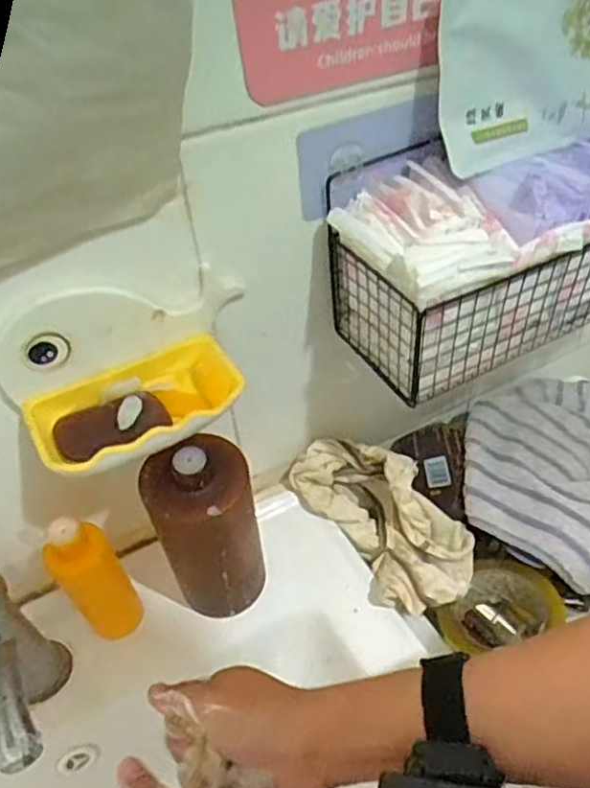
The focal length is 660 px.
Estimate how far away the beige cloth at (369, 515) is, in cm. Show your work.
Edges: (324, 438), (449, 603)
Physical size: about 17.5 cm
Apparent size = sqrt((449 - 324)^2 + (603 - 438)^2) = 207 px
Depth = focal length * physical size / apparent size = 660 * 17.5 / 207 = 55.8 cm
